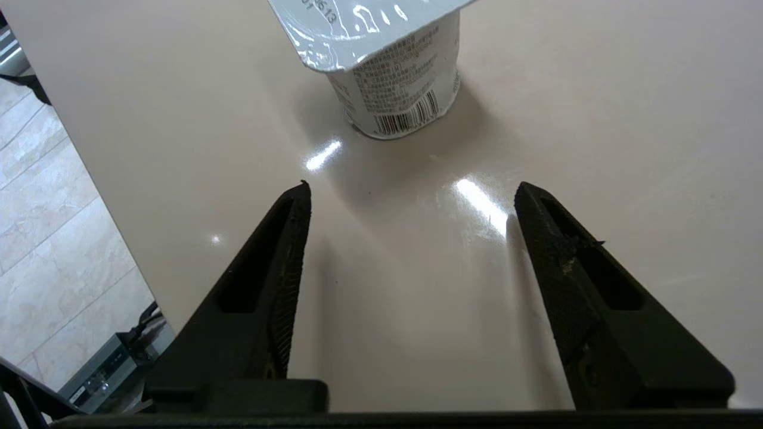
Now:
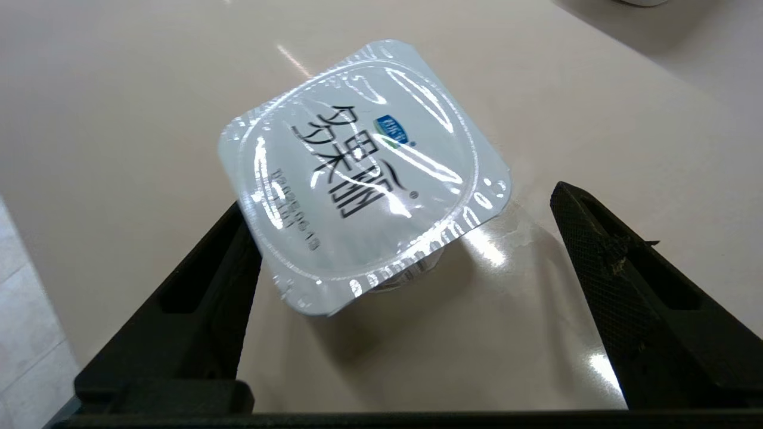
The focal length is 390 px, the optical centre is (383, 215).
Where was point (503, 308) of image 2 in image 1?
[511, 163]
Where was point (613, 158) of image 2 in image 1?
[623, 26]
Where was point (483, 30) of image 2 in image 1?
out of view
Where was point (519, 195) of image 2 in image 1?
[529, 64]
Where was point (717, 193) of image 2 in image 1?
[728, 50]
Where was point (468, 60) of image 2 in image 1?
out of view
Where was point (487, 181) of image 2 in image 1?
out of view
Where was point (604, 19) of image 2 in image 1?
out of view
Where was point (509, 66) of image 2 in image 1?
out of view
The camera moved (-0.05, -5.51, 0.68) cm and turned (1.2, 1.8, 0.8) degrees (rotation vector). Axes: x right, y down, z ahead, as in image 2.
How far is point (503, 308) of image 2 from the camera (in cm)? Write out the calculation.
In image 1: (511, 163)
Lens distortion: small
Without the rotation = (511, 163) rotated by (-1.2, -1.8, -0.8) degrees = (497, 170)
Parallax in y = 170 − 308 = -138 px
Pixels from centre = 170 − 215 = -45 px
Depth = (focal length × move down − pixels from centre × move ahead) / parallax = (390 × (-5.51) − (-45) × 0.68) / (-138) = (-2148.9 − (-30.6)) / (-138) = -2118.3 / (-138) = 15.4 cm
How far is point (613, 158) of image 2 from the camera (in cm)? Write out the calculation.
In image 1: (623, 26)
Lens distortion: small
Without the rotation = (623, 26) rotated by (-1.2, -1.8, -0.8) degrees = (602, 36)
Parallax in y = 36 − 158 = -122 px
Pixels from centre = 36 − 215 = -179 px
Depth = (focal length × move down − pixels from centre × move ahead) / parallax = (390 × (-5.51) − (-179) × 0.68) / (-122) = (-2148.9 − (-121.72)) / (-122) = -2027.18 / (-122) = 16.6 cm
